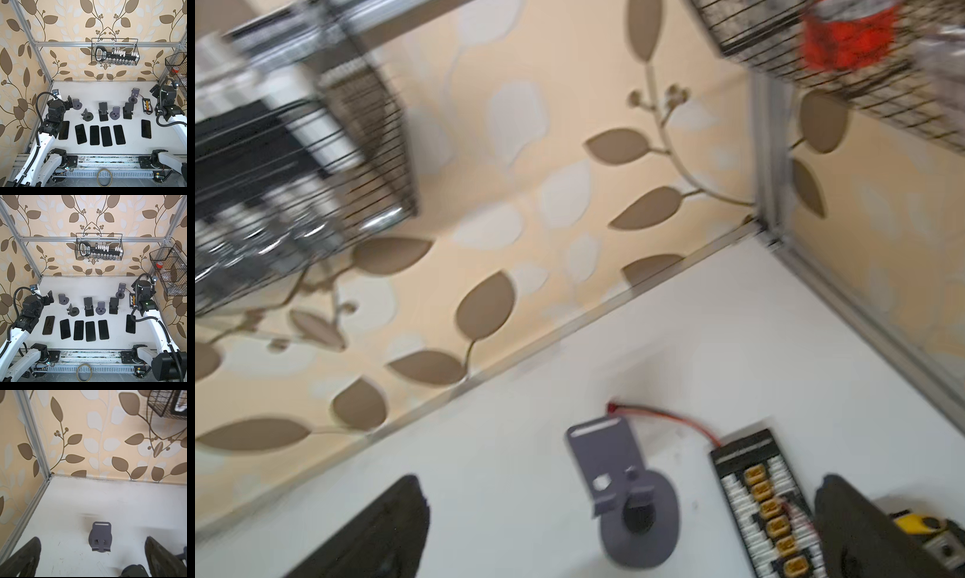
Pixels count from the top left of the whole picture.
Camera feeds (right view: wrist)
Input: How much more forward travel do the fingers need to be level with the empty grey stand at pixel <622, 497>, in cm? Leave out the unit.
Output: 16.8
